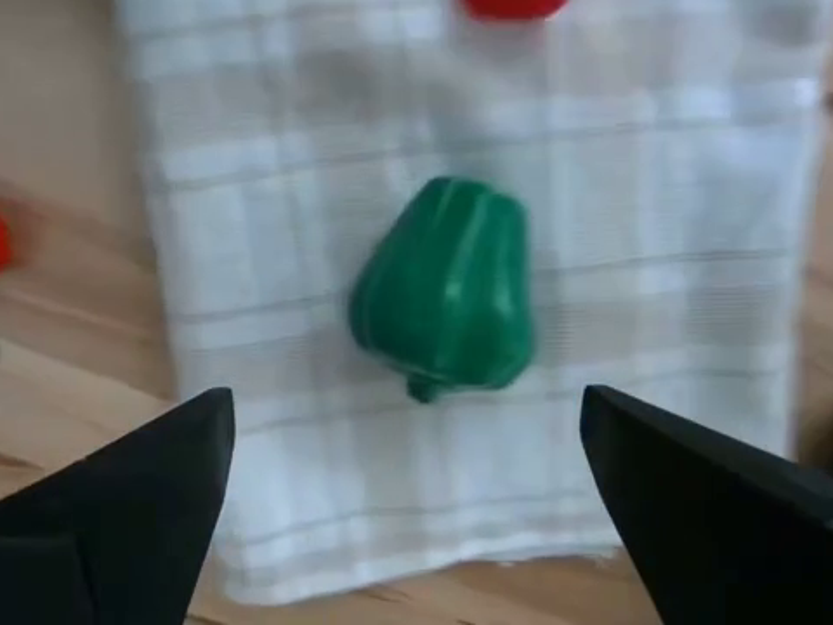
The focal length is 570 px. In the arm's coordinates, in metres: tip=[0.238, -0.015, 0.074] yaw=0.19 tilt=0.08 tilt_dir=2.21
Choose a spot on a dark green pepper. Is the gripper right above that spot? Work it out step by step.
Dark green pepper: at (441, 309)
Spot straight below the gripper: (407, 343)
Offset right in the image ≈ 0.008 m
Offset up in the image ≈ 0.010 m
Image right, in the arm's axes = (cos(yaw), sin(yaw)) = (cos(0.19), sin(0.19)) = (0.982, 0.189)
Image up, in the arm's axes = (-sin(yaw), cos(yaw)) = (-0.189, 0.982)
Move = offset right · image right + offset up · image up = 0.008 · (0.982, 0.189) + 0.010 · (-0.189, 0.982) = (0.006, 0.011) m
Goal = tip + move = (0.238, -0.015) + (0.006, 0.011) = (0.244, -0.004) m
Length of the move = √(0.006² + 0.011²) = 0.013 m
Lined up (within 0.02 m)? 0.013 < 0.02, so yes
